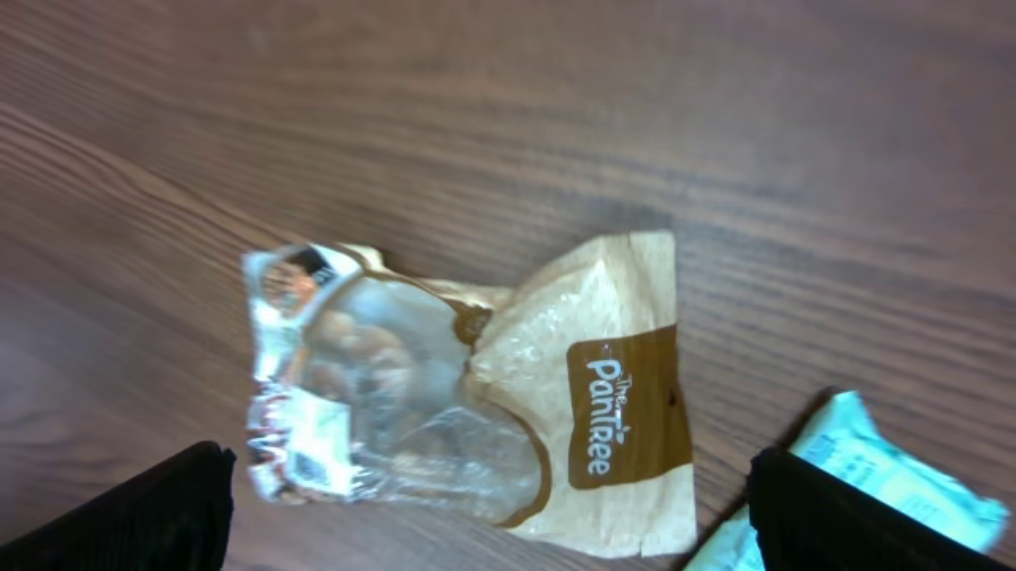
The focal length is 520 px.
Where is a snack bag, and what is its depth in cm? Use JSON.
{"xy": [470, 398], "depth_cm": 23.2}
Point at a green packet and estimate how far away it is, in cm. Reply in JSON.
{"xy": [842, 443], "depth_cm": 21.6}
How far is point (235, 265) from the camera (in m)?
0.291
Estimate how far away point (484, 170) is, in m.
0.268
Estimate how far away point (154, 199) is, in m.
0.301
